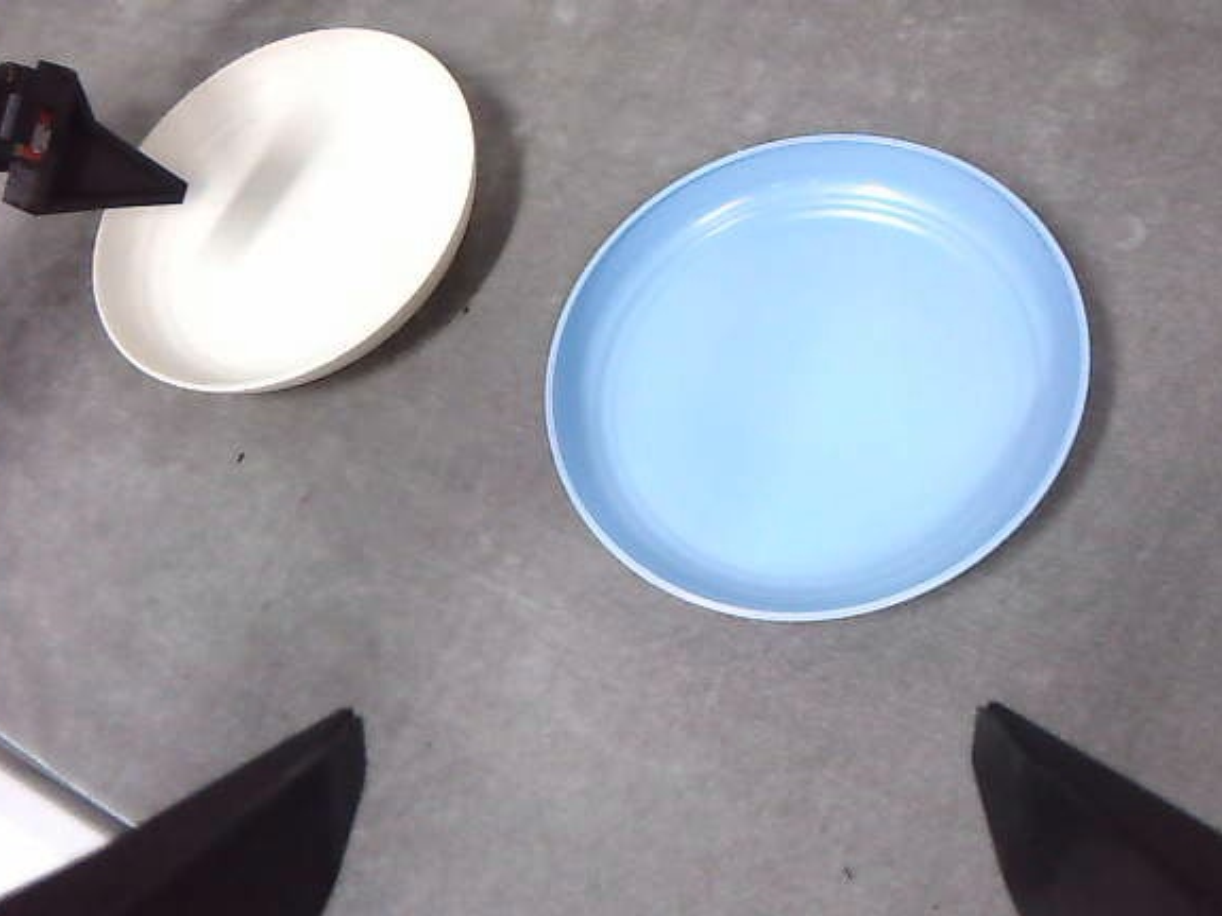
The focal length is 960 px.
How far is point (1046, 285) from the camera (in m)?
0.35
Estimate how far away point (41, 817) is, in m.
0.40
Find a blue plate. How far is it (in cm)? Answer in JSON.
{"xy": [823, 375], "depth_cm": 37.6}
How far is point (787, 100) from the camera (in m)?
0.43
